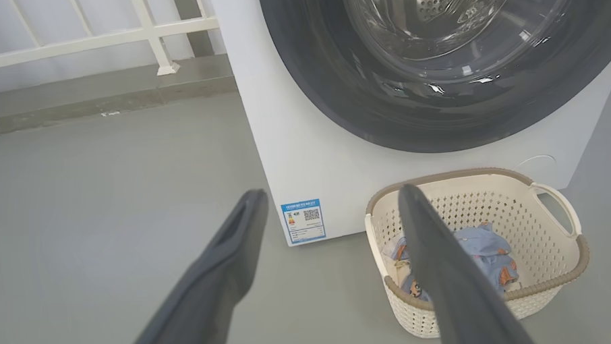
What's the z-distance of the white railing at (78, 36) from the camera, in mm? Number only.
1136
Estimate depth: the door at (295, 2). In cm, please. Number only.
33.9
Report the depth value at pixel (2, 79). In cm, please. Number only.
127.3
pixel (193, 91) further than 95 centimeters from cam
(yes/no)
yes
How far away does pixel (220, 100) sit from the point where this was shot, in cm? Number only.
121.3
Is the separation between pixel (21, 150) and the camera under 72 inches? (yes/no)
yes
